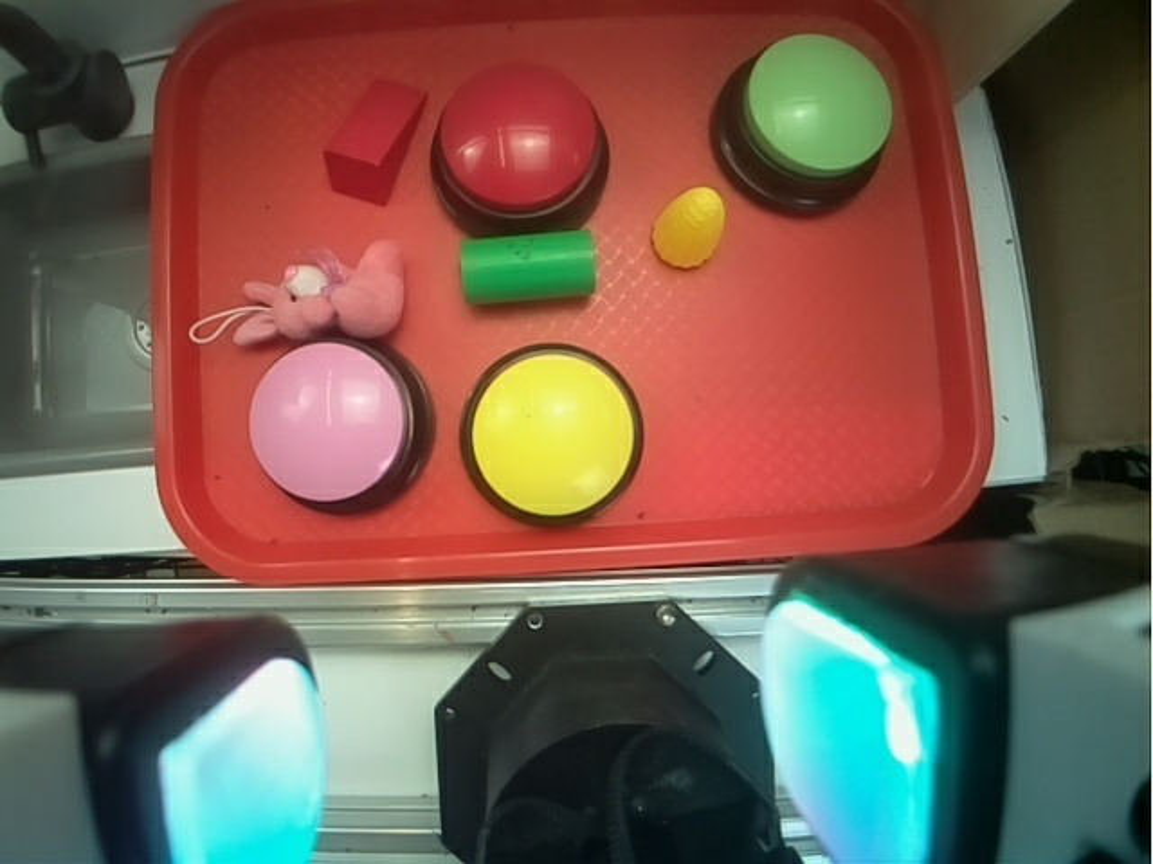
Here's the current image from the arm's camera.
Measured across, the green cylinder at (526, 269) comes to 30 mm.
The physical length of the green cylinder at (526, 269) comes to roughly 61 mm.
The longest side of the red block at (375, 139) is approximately 59 mm.
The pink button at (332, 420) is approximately 67 mm in width.
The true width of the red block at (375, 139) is 31 mm.
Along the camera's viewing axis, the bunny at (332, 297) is 258 mm out.
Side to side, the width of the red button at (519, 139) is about 76 mm.
